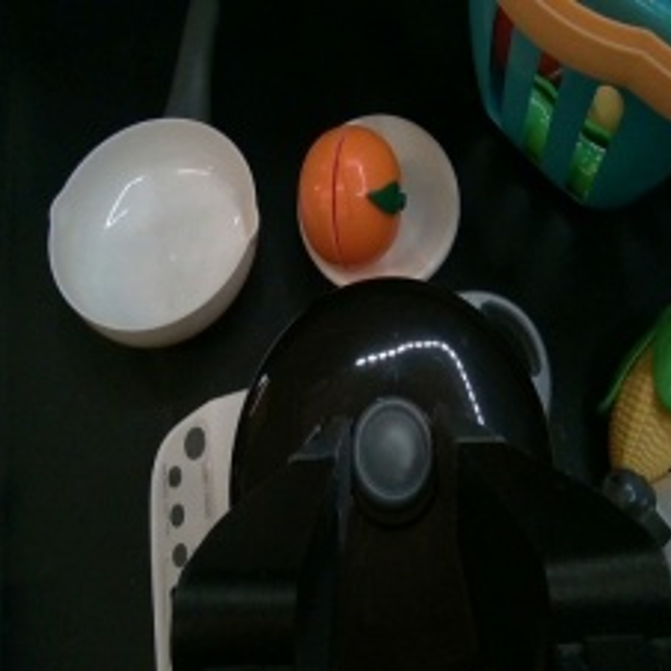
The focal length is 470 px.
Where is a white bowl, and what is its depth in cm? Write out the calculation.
Location: (155, 224)
Opposite edges: (85, 158), (230, 302)
Apparent size = √((230 - 85)² + (302 - 158)²) = 204 px
True size ≈ 12.0 cm
Depth = focal length × true size / apparent size = 470 × 12.0 / 204 = 27.6 cm
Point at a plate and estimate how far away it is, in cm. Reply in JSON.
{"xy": [431, 197], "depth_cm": 29.8}
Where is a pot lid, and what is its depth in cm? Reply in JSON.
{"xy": [390, 449], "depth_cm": 14.2}
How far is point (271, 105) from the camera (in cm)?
33.5
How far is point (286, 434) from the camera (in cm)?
16.6
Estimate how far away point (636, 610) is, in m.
0.071
